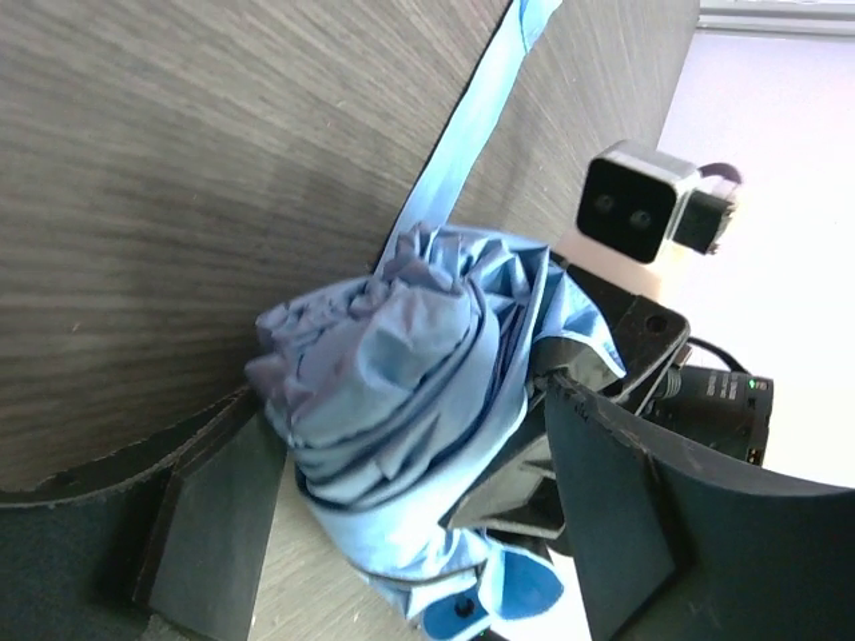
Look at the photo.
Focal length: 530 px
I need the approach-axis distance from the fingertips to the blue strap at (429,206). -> The blue strap at (429,206) is 81 millimeters ahead.
